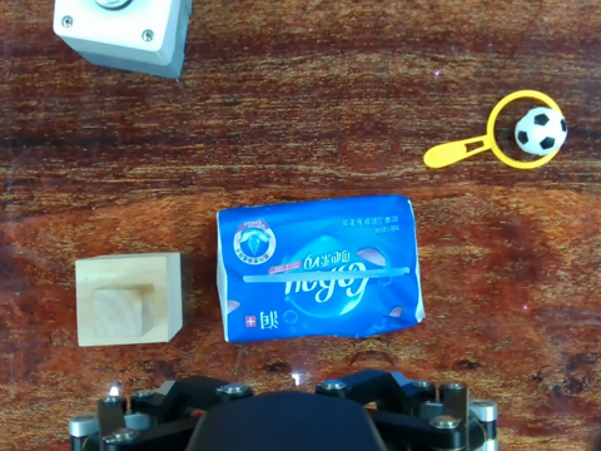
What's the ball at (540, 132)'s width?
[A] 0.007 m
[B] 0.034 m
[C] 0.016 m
B
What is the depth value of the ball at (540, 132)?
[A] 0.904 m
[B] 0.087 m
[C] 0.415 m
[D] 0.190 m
C
